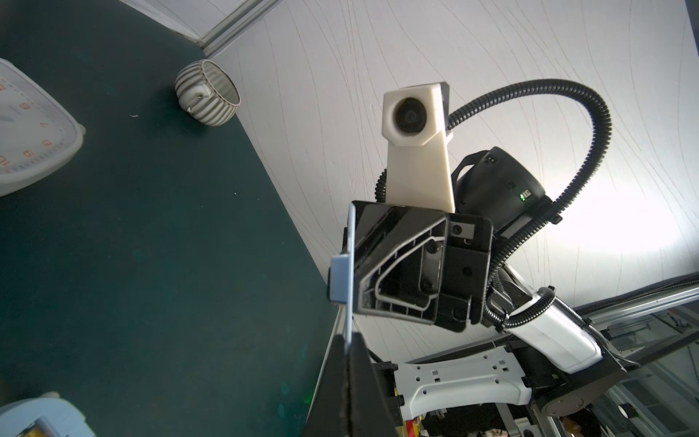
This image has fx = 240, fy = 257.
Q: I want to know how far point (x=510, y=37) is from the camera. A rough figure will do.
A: 53 centimeters
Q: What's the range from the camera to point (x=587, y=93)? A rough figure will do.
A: 15 centimeters
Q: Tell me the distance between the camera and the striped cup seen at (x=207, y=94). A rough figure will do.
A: 40 centimeters
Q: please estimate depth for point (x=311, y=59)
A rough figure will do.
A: 60 centimeters
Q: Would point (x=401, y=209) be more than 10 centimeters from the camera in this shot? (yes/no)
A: Yes
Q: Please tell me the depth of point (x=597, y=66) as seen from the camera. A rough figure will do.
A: 53 centimeters
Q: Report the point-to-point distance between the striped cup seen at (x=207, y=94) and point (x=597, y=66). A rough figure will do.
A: 79 centimeters
